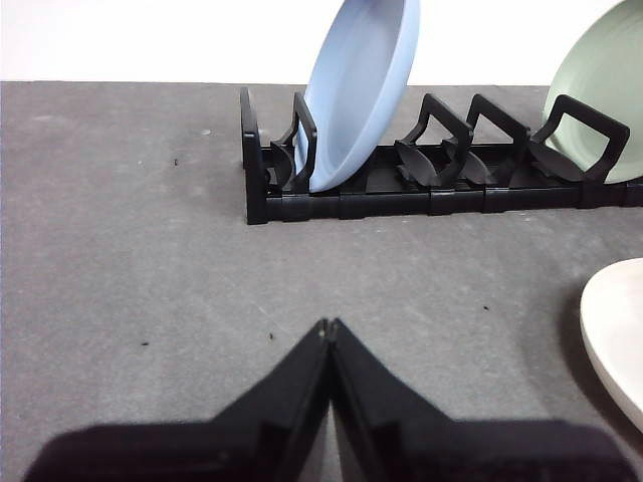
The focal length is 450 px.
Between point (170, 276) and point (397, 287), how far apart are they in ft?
0.524

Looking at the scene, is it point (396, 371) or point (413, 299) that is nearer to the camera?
point (396, 371)

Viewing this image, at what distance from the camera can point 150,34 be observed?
0.642 metres

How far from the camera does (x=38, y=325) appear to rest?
0.274 metres

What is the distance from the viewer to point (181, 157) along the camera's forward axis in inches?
18.59

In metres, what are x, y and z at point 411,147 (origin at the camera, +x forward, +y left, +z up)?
(0.473, -0.085, 0.098)

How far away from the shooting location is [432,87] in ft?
2.484

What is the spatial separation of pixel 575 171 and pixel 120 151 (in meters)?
0.460

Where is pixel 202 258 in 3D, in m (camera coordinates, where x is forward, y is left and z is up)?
(0.337, 0.093, -0.012)

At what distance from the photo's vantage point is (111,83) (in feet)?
2.128

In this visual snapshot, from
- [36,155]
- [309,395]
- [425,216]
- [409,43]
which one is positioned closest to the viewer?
[309,395]

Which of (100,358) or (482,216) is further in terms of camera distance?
(482,216)

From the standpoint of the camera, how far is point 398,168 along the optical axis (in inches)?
18.16

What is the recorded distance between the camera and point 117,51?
645 millimetres

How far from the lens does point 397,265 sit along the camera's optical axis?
0.347m

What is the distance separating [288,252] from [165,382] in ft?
0.447

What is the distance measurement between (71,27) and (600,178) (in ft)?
2.197
